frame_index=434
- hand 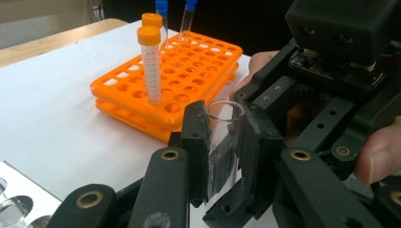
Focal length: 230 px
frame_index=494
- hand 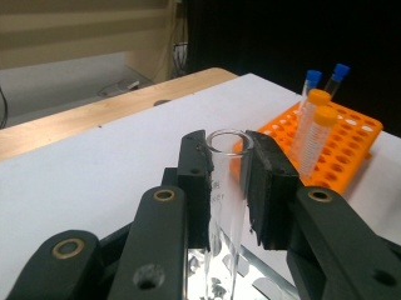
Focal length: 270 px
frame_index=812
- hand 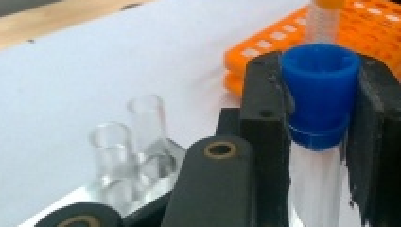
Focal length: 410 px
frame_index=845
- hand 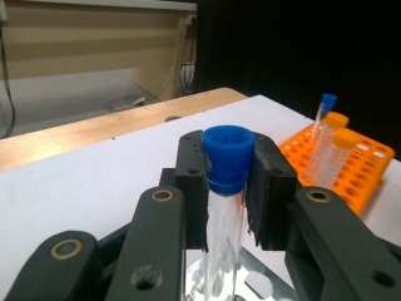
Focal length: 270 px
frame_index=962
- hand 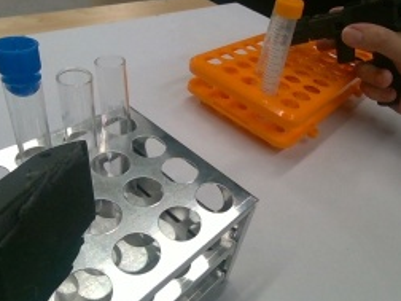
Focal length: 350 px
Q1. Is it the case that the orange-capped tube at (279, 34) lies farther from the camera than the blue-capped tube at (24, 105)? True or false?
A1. True.

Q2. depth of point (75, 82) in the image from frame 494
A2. 193.2 cm.

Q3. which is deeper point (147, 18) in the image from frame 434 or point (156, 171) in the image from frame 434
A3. Point (147, 18) in the image from frame 434.

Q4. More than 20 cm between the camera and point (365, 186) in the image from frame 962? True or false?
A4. True.

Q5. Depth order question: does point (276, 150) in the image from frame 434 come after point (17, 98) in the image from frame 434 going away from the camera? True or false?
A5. False.

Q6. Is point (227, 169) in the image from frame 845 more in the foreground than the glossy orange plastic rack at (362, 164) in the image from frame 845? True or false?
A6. True.

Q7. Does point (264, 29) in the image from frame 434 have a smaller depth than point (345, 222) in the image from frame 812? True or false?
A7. False.

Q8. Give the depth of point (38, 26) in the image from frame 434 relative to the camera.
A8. 149.3 cm.

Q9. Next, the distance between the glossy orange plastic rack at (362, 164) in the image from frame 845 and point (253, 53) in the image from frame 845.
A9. 113.3 cm.

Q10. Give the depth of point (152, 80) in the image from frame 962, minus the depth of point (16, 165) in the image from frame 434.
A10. 15.8 cm.

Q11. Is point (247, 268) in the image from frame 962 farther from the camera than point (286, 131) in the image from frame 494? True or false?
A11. False.

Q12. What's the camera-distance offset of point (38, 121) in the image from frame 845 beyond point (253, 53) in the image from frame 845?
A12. 30.3 cm.

